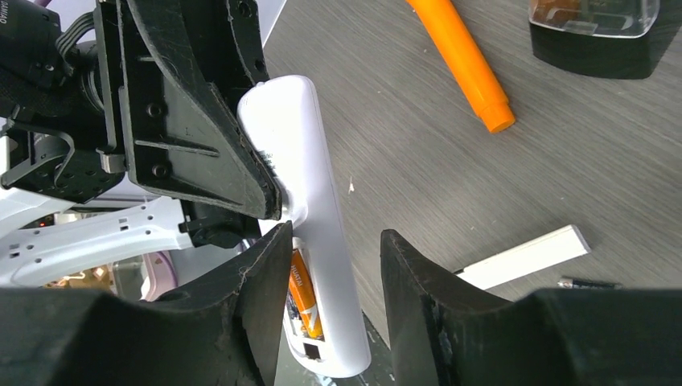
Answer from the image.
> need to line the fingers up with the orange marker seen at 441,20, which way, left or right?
Right, I think.
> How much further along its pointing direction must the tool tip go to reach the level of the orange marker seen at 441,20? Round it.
11 inches forward.
